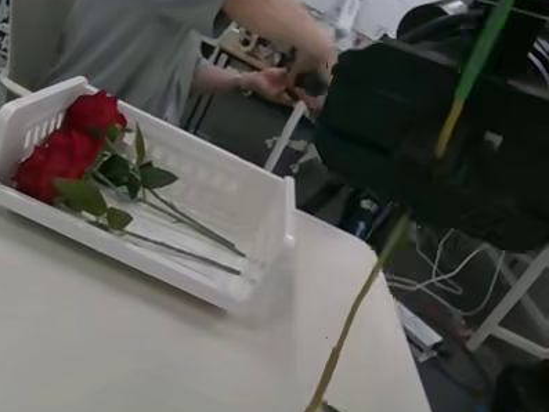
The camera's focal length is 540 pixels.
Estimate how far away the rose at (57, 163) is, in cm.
62.2
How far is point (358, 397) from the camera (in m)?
0.638
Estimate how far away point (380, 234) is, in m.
1.310
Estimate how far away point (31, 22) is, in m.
1.177
